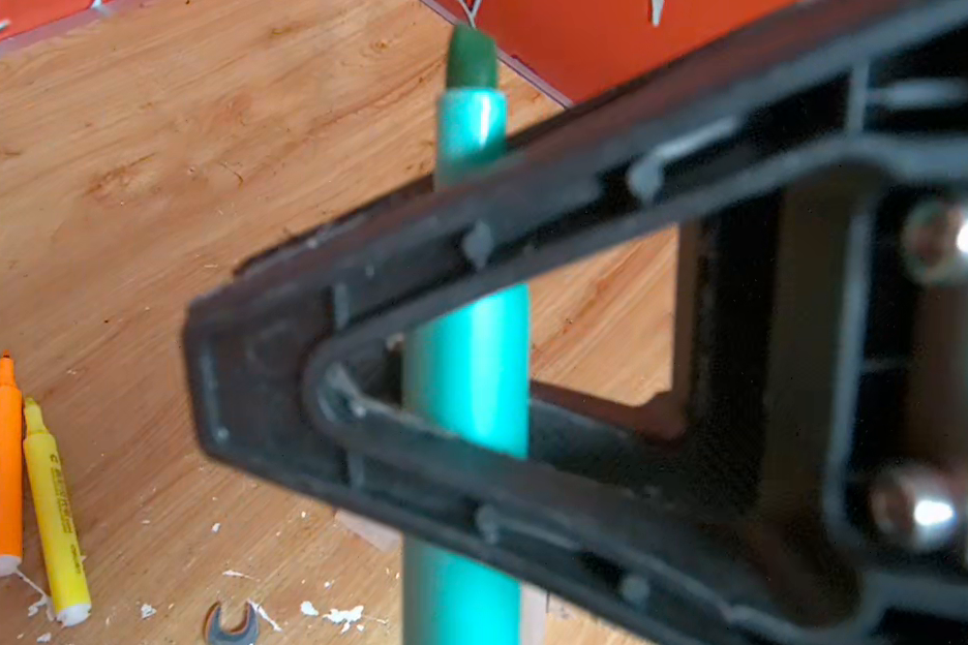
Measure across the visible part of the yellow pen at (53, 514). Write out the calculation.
Real span: about 12.1 cm
Endpoints: (31, 398), (75, 623)
Span in the image = sqrt((75 - 31)^2 + (623 - 398)^2) = 229 px
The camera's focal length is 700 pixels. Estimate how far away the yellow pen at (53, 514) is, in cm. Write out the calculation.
Distance = focal length * real span / span in the image = 700 * 12.1 / 229 = 37.0 cm
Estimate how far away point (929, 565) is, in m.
0.060
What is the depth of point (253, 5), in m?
0.630
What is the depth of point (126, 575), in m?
0.359
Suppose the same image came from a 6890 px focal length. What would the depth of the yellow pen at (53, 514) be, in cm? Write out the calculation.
Distance = focal length * real span / span in the image = 6890 * 12.1 / 229 = 364.1 cm
